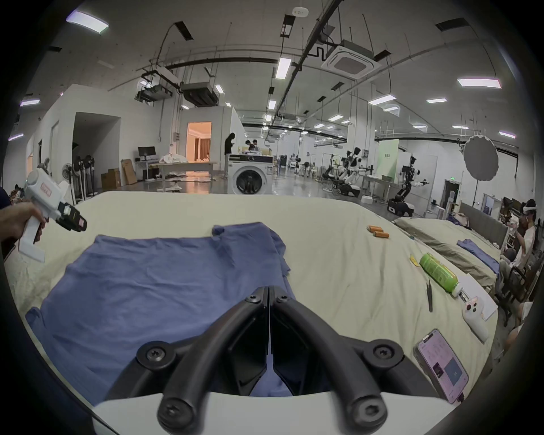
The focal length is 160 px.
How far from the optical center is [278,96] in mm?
7476

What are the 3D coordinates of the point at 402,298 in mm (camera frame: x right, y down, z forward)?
(283, 175, 245)

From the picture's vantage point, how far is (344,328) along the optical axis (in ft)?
0.663

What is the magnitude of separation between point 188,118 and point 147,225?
7.471 meters

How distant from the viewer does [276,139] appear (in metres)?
7.719

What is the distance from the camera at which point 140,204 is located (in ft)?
2.147

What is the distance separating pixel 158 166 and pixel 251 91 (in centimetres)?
835.7

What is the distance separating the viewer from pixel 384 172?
172.71 inches

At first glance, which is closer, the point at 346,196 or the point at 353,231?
the point at 353,231

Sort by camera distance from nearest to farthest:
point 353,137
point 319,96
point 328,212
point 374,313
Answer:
point 374,313, point 328,212, point 353,137, point 319,96

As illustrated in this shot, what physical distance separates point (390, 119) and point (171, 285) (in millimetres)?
12467

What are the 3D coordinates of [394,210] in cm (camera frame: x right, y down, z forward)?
(300.0, -18.7, 321.8)

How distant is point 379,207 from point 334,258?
4.362 meters

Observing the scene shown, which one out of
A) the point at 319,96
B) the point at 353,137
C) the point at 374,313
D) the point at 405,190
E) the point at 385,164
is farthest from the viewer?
the point at 319,96

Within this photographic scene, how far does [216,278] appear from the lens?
29.0 centimetres

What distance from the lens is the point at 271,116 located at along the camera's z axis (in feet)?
24.450

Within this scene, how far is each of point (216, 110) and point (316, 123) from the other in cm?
519.4

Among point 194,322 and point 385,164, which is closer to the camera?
point 194,322

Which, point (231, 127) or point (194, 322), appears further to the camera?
point (231, 127)

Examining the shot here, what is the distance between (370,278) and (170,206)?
2.728 feet

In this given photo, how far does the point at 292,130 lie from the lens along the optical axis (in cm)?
747.1

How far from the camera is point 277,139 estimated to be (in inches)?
303.48

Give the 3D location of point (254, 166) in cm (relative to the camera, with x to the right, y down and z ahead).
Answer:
(-23.1, -66.4, 202.4)
